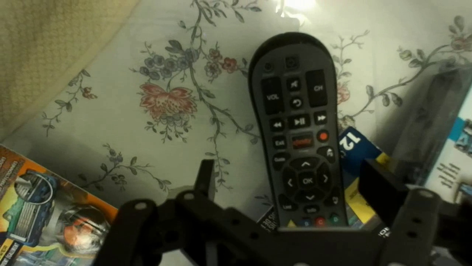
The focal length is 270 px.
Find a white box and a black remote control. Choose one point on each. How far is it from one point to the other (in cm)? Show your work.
White box: pixel (448, 166), depth: about 16.1 cm
Black remote control: pixel (306, 111), depth: about 15.5 cm
Difference in the image plane: about 9.2 cm
Depth difference = 16.1 - 15.5 = 0.6 cm
Total distance = sqrt(difference in the image plane^2 + depth difference^2) = sqrt(9.2^2 + 0.6^2) = 9.2 cm
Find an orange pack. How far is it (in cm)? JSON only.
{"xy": [33, 177], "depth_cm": 17.8}
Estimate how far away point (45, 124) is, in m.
0.19
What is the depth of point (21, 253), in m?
0.20
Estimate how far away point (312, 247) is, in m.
0.09
